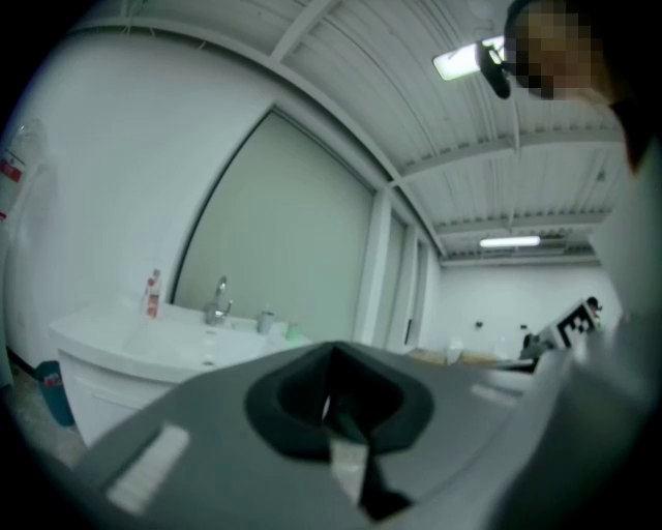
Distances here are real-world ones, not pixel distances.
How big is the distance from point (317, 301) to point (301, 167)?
1.19 meters

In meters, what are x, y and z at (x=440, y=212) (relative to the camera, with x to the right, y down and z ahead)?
(1.976, -0.949, 2.431)

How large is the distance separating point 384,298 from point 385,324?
38.3 cm

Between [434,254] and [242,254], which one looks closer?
[242,254]

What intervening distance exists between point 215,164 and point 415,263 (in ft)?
8.76

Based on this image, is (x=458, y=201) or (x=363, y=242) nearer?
(x=363, y=242)

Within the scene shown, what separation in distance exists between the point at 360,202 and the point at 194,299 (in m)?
1.81

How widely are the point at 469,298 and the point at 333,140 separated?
4.39 metres

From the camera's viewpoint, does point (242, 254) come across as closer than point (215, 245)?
No

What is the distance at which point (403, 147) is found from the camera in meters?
1.52

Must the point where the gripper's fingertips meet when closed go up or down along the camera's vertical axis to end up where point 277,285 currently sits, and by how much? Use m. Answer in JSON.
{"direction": "down", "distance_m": 0.095}

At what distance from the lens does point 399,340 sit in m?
2.03

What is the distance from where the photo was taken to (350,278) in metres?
1.60

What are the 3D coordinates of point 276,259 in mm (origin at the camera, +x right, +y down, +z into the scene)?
(-396, -39, 1091)

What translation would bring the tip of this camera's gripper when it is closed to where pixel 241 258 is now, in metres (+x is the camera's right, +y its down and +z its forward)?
(-0.591, -0.095, 0.819)

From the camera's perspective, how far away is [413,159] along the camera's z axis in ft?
5.38

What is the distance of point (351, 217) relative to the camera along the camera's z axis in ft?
5.39

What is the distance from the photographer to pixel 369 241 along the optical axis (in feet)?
5.83

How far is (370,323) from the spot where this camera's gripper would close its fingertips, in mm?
1618

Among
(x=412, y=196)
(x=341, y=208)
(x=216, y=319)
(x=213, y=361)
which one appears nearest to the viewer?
(x=213, y=361)

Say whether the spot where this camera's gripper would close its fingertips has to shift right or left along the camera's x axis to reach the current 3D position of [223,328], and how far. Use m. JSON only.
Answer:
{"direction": "left", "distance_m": 0.545}

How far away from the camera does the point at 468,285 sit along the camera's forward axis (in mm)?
3219

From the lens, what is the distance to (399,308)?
2178mm

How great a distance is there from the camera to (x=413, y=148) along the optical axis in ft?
4.89

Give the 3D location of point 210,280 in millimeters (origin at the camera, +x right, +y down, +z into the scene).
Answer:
(-726, 92, 797)

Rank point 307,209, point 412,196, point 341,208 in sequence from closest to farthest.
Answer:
point 307,209
point 341,208
point 412,196

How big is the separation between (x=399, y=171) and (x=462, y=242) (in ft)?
8.62
